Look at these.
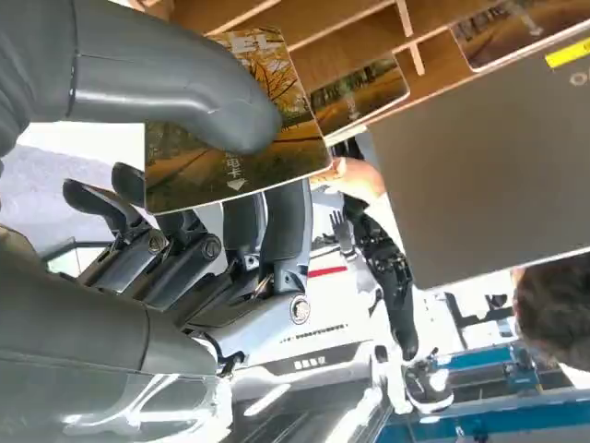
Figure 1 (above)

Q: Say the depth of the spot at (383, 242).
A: Somewhere near 2081 mm.
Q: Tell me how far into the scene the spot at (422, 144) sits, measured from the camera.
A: Around 331 mm.
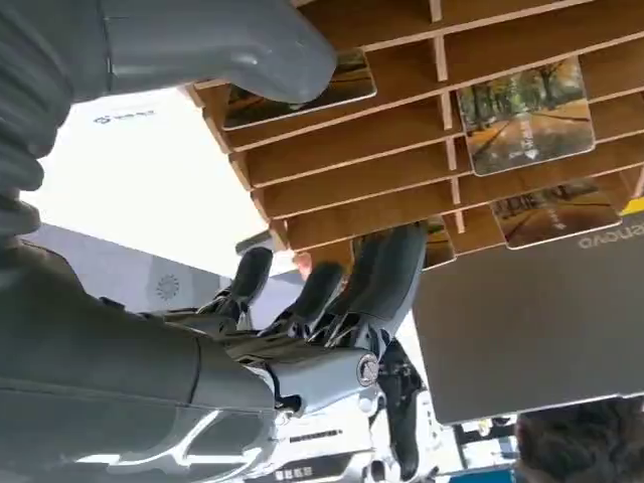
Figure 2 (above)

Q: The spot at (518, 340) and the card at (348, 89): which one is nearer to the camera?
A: It's the card at (348, 89).
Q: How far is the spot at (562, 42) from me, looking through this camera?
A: 178 mm, roughly.
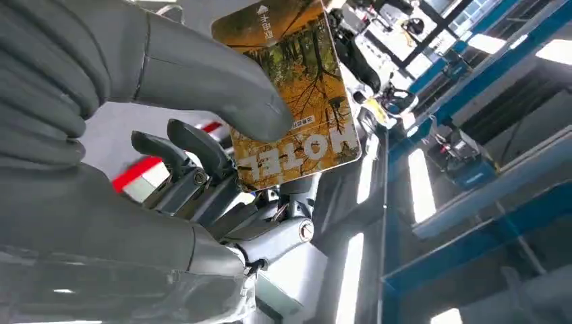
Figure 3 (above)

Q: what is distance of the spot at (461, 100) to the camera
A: Somewhere near 3458 mm.
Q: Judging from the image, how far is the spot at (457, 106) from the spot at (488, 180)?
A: It's about 1791 mm.
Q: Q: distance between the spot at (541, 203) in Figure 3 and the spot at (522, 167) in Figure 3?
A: The distance is about 261 mm.
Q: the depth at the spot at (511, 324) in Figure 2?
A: The spot at (511, 324) in Figure 2 sits about 337 mm away.
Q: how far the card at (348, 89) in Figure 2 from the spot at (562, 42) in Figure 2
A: Roughly 96 mm in a straight line.
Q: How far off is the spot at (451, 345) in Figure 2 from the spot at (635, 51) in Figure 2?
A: I'd say 232 mm.
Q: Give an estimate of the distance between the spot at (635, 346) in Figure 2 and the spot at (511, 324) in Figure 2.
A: That's roughly 83 mm.
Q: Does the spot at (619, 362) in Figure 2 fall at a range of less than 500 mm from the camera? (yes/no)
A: yes
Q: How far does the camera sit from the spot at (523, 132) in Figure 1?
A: Depth: 301 mm.
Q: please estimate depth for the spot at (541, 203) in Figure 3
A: Close to 1826 mm.
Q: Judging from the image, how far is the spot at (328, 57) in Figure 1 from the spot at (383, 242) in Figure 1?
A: About 1931 mm.
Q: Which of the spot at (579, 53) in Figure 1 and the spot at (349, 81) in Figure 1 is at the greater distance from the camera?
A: The spot at (579, 53) in Figure 1 is farther.
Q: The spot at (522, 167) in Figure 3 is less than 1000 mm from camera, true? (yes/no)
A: no
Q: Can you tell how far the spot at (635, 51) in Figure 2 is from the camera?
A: I'd estimate 195 mm.
